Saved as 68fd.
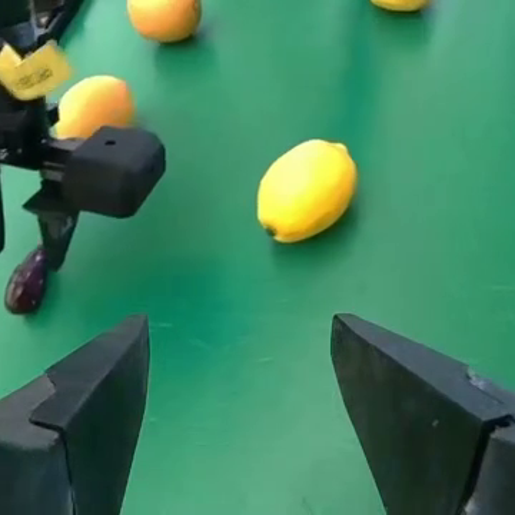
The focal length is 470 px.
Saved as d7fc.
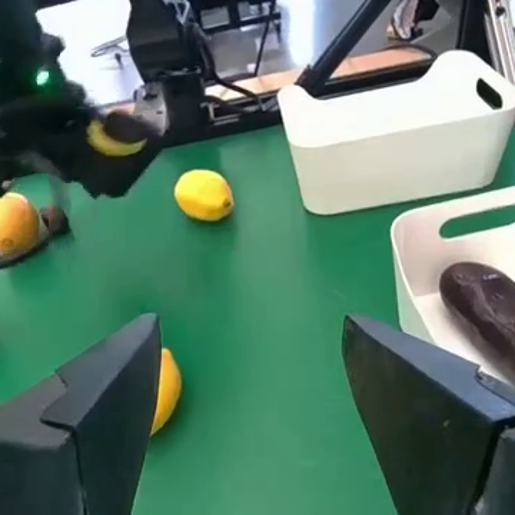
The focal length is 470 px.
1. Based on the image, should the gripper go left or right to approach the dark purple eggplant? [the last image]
Right.
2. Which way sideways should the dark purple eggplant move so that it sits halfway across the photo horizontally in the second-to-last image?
Right.
